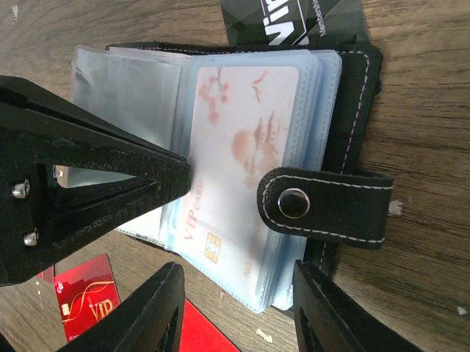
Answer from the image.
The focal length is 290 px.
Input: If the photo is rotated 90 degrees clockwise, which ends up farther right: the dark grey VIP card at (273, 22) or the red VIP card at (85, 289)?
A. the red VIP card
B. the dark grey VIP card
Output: B.
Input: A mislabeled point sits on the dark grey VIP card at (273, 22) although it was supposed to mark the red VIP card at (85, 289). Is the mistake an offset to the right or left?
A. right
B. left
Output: A.
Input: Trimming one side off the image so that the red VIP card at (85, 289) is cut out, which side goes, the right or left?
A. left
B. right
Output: A.
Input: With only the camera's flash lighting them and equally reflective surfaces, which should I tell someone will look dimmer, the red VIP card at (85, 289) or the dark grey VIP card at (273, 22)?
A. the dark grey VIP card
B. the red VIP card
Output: B.
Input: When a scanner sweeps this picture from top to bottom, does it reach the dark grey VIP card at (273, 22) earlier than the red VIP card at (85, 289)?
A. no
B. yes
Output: B.
